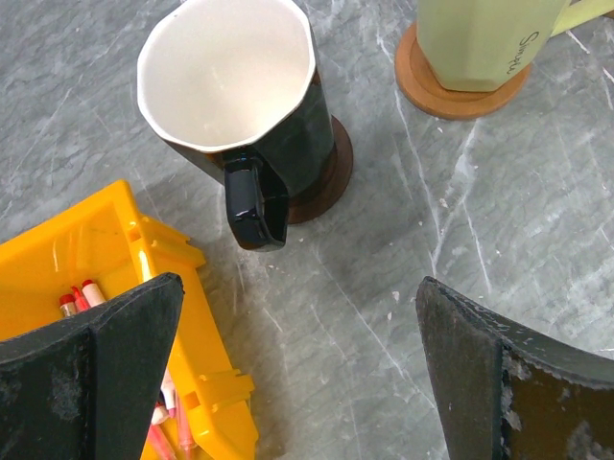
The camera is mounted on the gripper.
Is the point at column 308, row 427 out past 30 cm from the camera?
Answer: no
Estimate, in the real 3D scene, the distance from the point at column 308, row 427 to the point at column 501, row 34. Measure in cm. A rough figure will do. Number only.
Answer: 24
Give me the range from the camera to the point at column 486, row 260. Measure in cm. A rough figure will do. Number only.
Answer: 25
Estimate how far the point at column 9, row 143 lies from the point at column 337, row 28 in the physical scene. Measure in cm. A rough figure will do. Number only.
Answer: 29
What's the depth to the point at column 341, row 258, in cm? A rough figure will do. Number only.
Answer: 27
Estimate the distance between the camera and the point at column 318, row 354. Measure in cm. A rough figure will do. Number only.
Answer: 26
